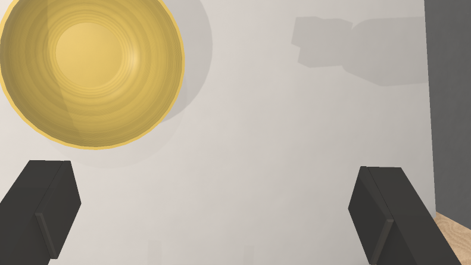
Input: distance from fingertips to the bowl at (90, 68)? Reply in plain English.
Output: The Euclidean distance from the gripper fingertips to the bowl at (90, 68) is 12.0 inches.
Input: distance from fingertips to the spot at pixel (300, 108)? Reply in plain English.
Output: The Euclidean distance from the gripper fingertips to the spot at pixel (300, 108) is 16.8 inches.
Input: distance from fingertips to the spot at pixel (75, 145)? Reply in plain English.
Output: The Euclidean distance from the gripper fingertips to the spot at pixel (75, 145) is 10.1 inches.
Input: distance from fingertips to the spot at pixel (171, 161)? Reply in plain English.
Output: The Euclidean distance from the gripper fingertips to the spot at pixel (171, 161) is 13.7 inches.
